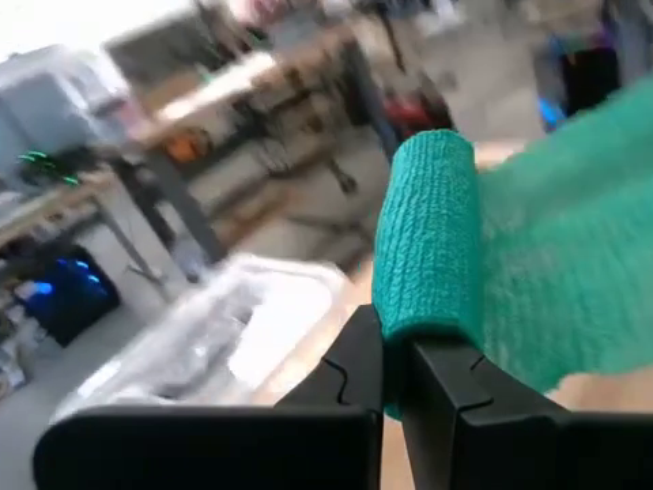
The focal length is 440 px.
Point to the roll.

427,324

